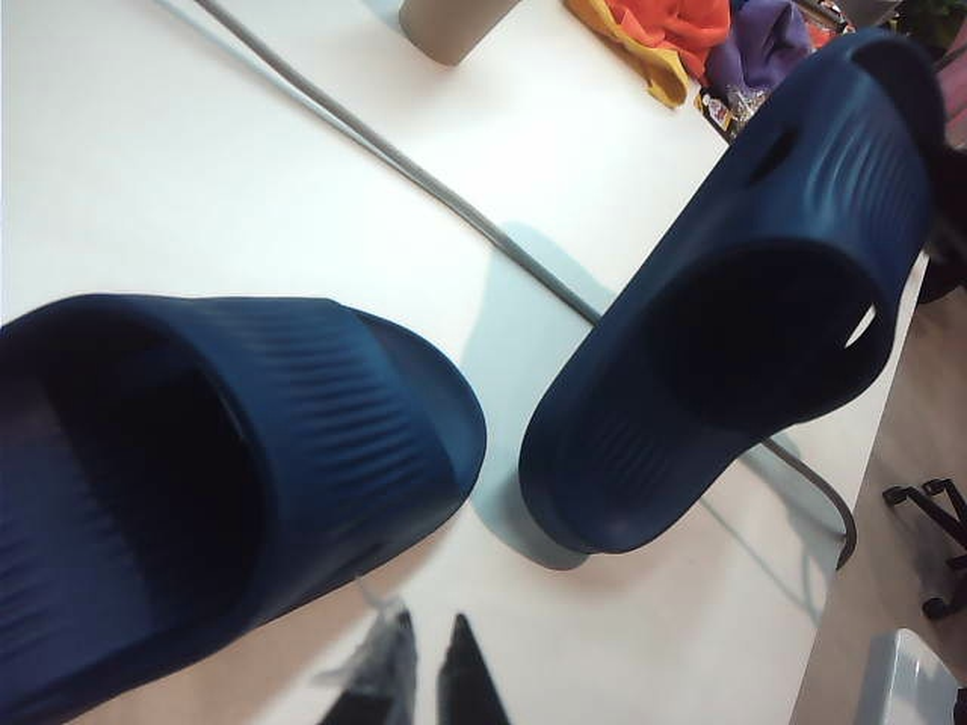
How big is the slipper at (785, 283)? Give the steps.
True size ≈ 27.3 cm
Opposite edges: (583, 551), (935, 86)
Size in pixels = sqrt((935 - 583)^2 + (551 - 86)^2) = 583 px
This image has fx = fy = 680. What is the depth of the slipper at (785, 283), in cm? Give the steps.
Distance from the camera = focal length * true size / size in pixels = 680 * 27.3 / 583 = 31.8 cm
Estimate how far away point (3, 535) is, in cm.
18.0
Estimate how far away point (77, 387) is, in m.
0.211
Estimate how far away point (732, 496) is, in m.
0.441
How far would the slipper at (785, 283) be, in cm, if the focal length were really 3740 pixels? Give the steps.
Distance from the camera = focal length * true size / size in pixels = 3740 * 27.3 / 583 = 175.1 cm
